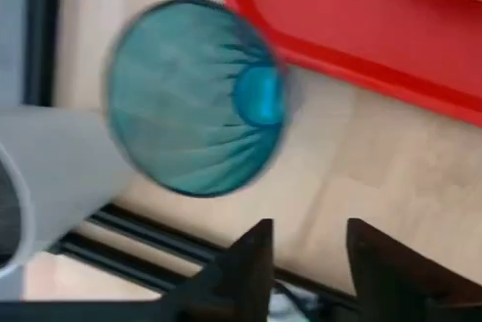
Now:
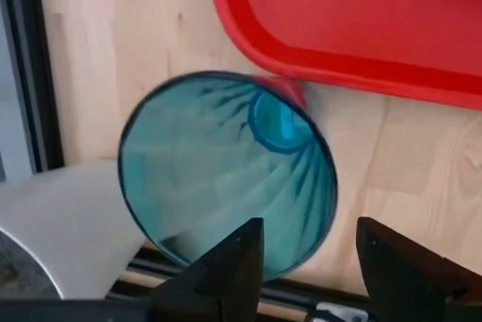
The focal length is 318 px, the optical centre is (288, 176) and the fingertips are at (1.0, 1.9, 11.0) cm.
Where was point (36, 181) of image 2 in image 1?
[24, 109]
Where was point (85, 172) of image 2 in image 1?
[73, 116]
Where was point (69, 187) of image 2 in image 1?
[56, 122]
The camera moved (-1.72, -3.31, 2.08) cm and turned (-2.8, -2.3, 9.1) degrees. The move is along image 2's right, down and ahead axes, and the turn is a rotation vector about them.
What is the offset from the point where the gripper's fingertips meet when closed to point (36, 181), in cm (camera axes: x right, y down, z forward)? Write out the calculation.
In image 1: (24, 109)
Lens distortion: small
With the camera's turn undone = (24, 109) rotated by (2.8, 2.3, -9.1) degrees = (35, 136)
Shift in y = 136 - 181 = -45 px
Pixels from centre = 136 - 176 = -40 px
Depth = (focal length · move down - pixels from centre · move ahead) / shift = (318 · (-3.31) - (-40) · 2.08) / (-45) = (-1052.58 - (-83.2)) / (-45) = -969.38 / (-45) = 21.5 cm
Right of the camera ≈ -17.3 cm
Down from the camera ≈ 0.4 cm
From the fingertips = (right, down, depth) - fingertips = (-17.3, 0.4, 21.5) - (1.0, 1.9, 11.0) = (-18.3, -1.5, 10.5) cm
Would the fingertips close on that exact spot? no
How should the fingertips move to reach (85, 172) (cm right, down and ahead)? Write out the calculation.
In image 1: (73, 116)
Lens distortion: small
With the camera's turn undone = (73, 116) rotated by (2.8, 2.3, -9.1) degrees = (82, 135)
Shift in y = 135 - 172 = -37 px
Pixels from centre = 135 - 176 = -41 px
Depth = (focal length · move down - pixels from centre · move ahead) / shift = (318 · (-3.31) - (-41) · 2.08) / (-37) = (-1052.58 - (-85.28)) / (-37) = -967.3 / (-37) = 26.1 cm
Right of the camera = (x - centre x) · depth / focal length = (85 - 288) · 26.1 / 318 = -16.7 cm
Down from the camera = (y - centre y) · depth / focal length = (172 - 176) · 26.1 / 318 = -0.3 cm
From the fingertips = (right, down, depth) - fingertips = (-16.7, -0.3, 26.1) - (1.0, 1.9, 11.0) = (-17.7, -2.2, 15.1) cm
Would the fingertips close on that exact spot? no
